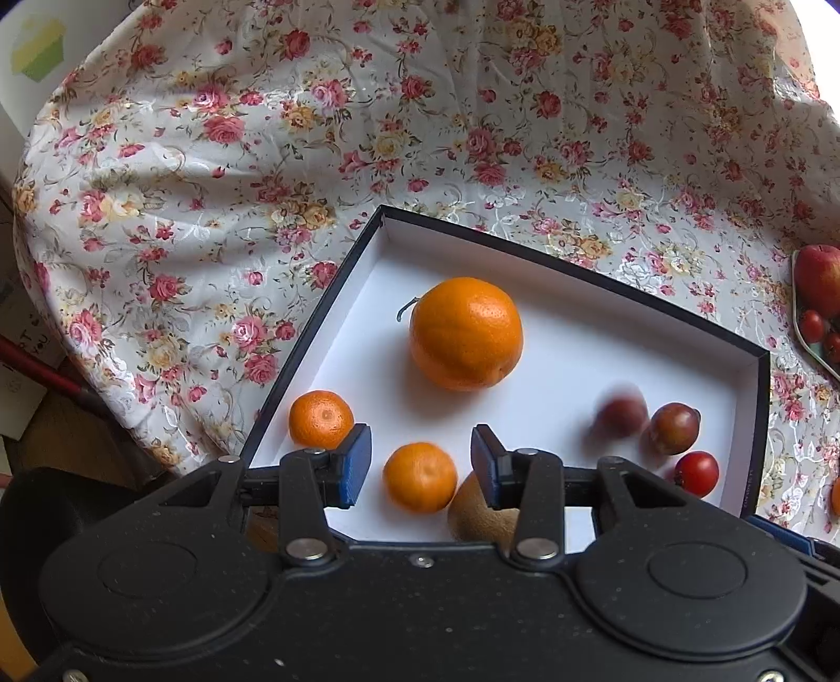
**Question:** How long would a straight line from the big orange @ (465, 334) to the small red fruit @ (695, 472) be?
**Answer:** 17.2 cm.

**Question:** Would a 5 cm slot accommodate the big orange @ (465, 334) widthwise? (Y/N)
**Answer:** N.

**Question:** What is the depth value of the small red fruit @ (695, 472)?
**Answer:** 19.2 cm.

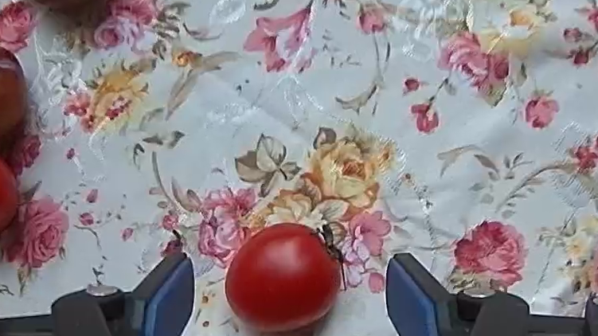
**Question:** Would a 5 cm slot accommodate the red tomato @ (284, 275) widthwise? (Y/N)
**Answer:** Y.

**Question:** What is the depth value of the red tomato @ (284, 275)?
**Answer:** 16.9 cm.

